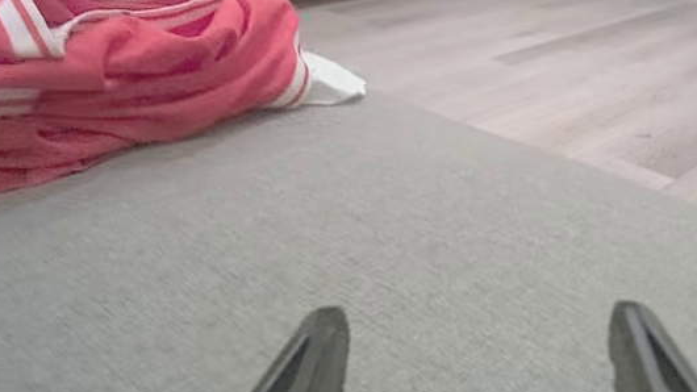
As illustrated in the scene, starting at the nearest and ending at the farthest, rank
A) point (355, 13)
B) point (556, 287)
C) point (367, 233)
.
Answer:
point (556, 287) < point (367, 233) < point (355, 13)

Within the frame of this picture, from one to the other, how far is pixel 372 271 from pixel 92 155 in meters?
0.18

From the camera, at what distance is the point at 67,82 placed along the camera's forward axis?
328mm

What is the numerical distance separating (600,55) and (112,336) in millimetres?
1857

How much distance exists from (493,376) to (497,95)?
4.696 ft

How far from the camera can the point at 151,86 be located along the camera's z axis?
1.181 feet

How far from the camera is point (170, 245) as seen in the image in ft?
0.90

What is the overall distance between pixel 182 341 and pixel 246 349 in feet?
0.07

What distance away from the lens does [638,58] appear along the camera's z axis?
1.81 meters

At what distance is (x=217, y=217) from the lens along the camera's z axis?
0.29 meters

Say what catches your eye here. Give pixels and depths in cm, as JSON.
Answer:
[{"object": "garment", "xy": [32, 78], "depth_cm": 31.8}]

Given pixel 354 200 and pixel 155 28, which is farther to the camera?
pixel 155 28

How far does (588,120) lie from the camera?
1.40 m

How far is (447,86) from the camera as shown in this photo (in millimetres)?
1630

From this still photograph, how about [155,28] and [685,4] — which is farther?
[685,4]

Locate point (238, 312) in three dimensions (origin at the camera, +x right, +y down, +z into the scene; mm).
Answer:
(-37, 40, 229)

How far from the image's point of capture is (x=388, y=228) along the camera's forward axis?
0.898 ft

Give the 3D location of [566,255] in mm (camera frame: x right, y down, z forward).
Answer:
(86, 23, 247)
